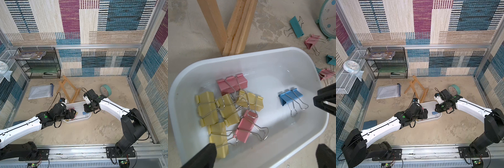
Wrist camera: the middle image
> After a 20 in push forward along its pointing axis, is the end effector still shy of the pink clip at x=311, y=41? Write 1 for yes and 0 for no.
0
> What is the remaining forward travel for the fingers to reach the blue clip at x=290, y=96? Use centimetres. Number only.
14.8
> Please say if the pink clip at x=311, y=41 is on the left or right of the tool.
right
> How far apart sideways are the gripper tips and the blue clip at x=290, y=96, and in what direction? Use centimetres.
right by 5.2
